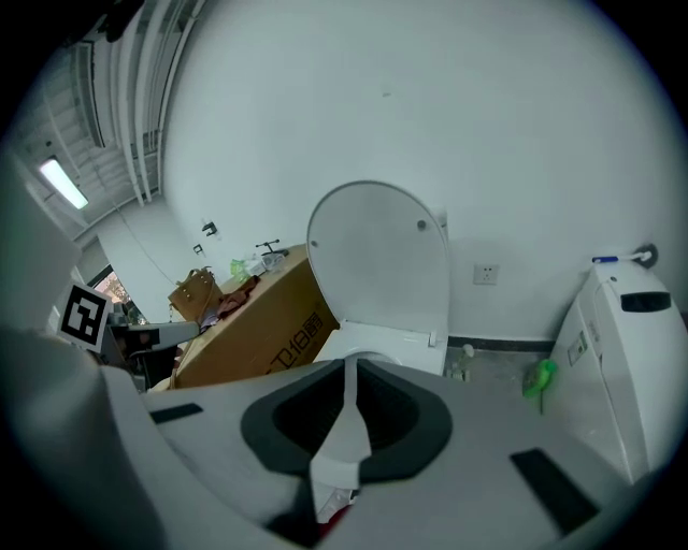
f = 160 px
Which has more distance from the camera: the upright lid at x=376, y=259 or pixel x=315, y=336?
Pixel x=315, y=336.
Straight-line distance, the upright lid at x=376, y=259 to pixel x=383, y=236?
5.7 cm.
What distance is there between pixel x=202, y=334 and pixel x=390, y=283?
56.0 cm.
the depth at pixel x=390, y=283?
37.6 cm.
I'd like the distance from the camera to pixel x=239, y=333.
38.6 cm.
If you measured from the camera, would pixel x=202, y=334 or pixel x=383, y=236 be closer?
Pixel x=383, y=236.
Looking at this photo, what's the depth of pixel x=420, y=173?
39.2 cm.
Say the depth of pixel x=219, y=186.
87.9 cm.
